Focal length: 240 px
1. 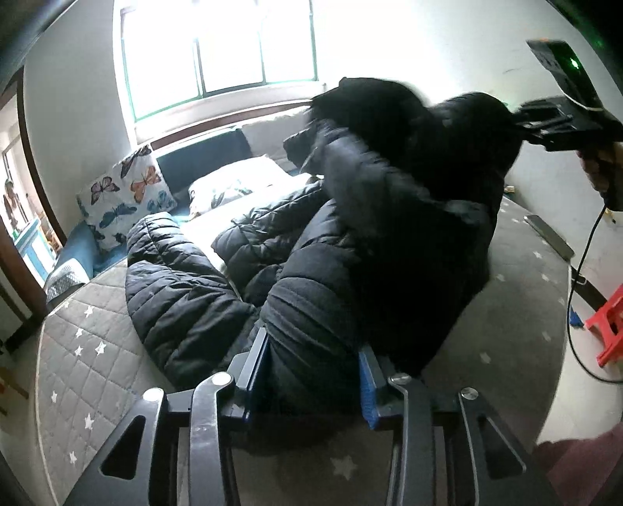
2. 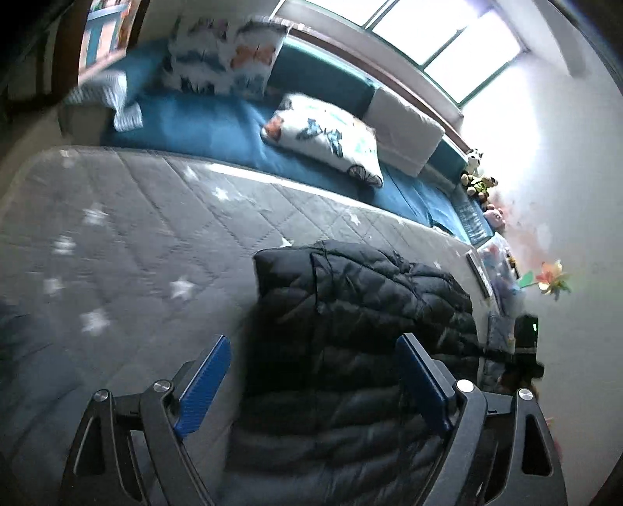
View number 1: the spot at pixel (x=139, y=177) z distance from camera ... 110 cm
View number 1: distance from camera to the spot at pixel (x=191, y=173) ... 134 cm
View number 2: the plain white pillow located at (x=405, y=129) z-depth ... 119 cm
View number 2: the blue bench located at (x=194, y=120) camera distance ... 74 cm
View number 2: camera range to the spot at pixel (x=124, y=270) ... 20 cm
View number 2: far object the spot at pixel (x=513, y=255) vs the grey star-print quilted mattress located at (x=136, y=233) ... The spot at pixel (x=513, y=255)
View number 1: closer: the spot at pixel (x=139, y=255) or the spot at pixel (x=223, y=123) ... The spot at pixel (x=139, y=255)
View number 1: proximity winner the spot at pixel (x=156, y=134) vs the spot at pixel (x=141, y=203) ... The spot at pixel (x=141, y=203)
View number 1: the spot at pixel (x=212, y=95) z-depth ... 171 cm
